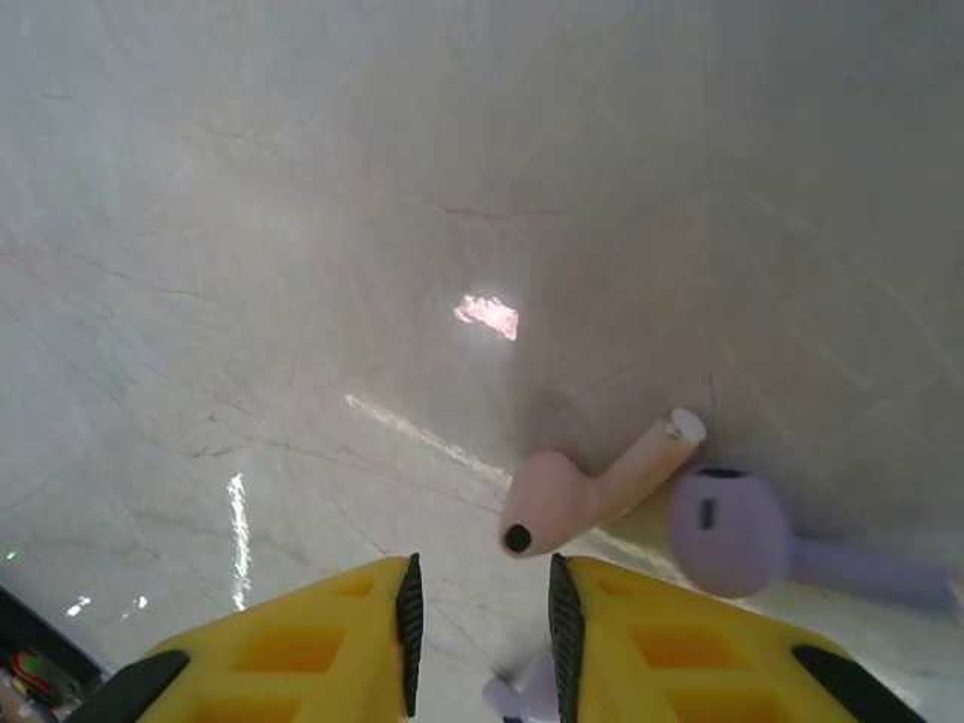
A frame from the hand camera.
Would the pinkish earbud @ (553, 503) have to shift left in the image to move horizontally toward the lilac earbud @ (734, 543)?
No.

If only the left half of the picture were kept, would the lilac earbud @ (734, 543) be cropped out?
Yes.

